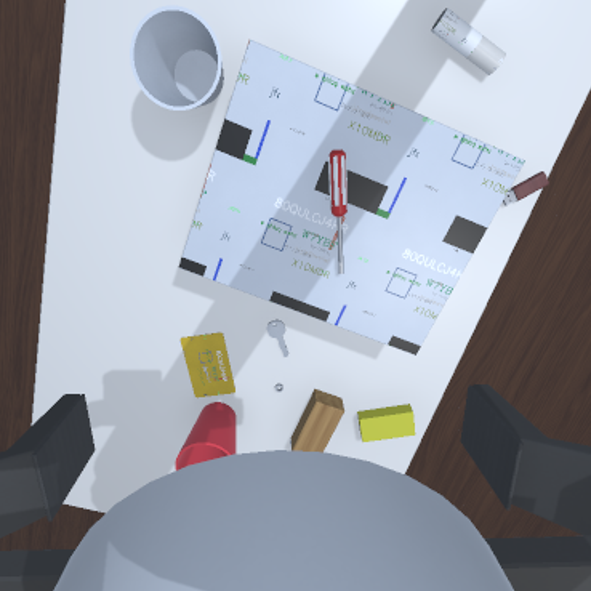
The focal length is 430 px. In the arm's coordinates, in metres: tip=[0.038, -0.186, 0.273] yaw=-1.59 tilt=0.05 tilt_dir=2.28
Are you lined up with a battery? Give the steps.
Battery: at (468, 42)
Going straight down, the gripper lands at: (284, 232)
Error right in the picture ≈ 0.169 m
Error up in the picture ≈ 0.158 m
Picture right, in the arm's axes = (cos(yaw), sin(yaw)) = (cos(-1.59), sin(-1.59)) = (-0.019, -1.000)
Picture up, in the arm's axes = (-sin(yaw), cos(yaw)) = (1.000, -0.019)
Move = error right × picture right + error up × picture up = 0.169 × (-0.019, -1.000) + 0.158 × (1.000, -0.019) = (0.155, -0.172) m
New position = tip + move = (0.038, -0.186) + (0.155, -0.172) = (0.193, -0.358) m
Distance to move = √(0.155² + (-0.172)²) = 0.232 m
Lined up (within 0.02 m)? 0.232 ≥ 0.02, so no
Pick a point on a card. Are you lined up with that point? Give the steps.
Card: at (209, 364)
Going straight down, the gripper lands at: (284, 232)
Error right in the picture ≈ -0.098 m
Error up in the picture ≈ -0.180 m
Picture right, in the arm's axes = (cos(yaw), sin(yaw)) = (cos(-1.59), sin(-1.59)) = (-0.019, -1.000)
Picture up, in the arm's axes = (-sin(yaw), cos(yaw)) = (1.000, -0.019)
Move = error right × picture right + error up × picture up = -0.098 × (-0.019, -1.000) + (-0.180) × (1.000, -0.019) = (-0.178, 0.101) m
New position = tip + move = (0.038, -0.186) + (-0.178, 0.101) = (-0.140, -0.085) m
Distance to move = √((-0.178)² + 0.101²) = 0.205 m
Lined up (within 0.02 m)? 0.205 ≥ 0.02, so no
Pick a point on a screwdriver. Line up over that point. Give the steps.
Screwdriver: at (338, 194)
Going straight down, the gripper lands at: (284, 232)
Error right in the picture ≈ 0.047 m
Error up in the picture ≈ 0.034 m
Picture right, in the arm's axes = (cos(yaw), sin(yaw)) = (cos(-1.59), sin(-1.59)) = (-0.019, -1.000)
Picture up, in the arm's axes = (-sin(yaw), cos(yaw)) = (1.000, -0.019)
Move = error right × picture right + error up × picture up = 0.047 × (-0.019, -1.000) + 0.034 × (1.000, -0.019) = (0.033, -0.048) m
New position = tip + move = (0.038, -0.186) + (0.033, -0.048) = (0.071, -0.234) m
Distance to move = √(0.033² + (-0.048)²) = 0.058 m
Lined up before moving (within 0.02 m)? 0.058 ≥ 0.02, so no
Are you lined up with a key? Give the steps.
Key: at (277, 333)
Going straight down, the gripper lands at: (284, 232)
Error right in the picture ≈ -0.010 m
Error up in the picture ≈ -0.138 m
Picture right, in the arm's axes = (cos(yaw), sin(yaw)) = (cos(-1.59), sin(-1.59)) = (-0.019, -1.000)
Picture up, in the arm's axes = (-sin(yaw), cos(yaw)) = (1.000, -0.019)
Move = error right × picture right + error up × picture up = -0.010 × (-0.019, -1.000) + (-0.138) × (1.000, -0.019) = (-0.138, 0.013) m
New position = tip + move = (0.038, -0.186) + (-0.138, 0.013) = (-0.100, -0.173) m
Distance to move = √((-0.138)² + 0.013²) = 0.139 m
Lined up (within 0.02 m)? 0.139 ≥ 0.02, so no
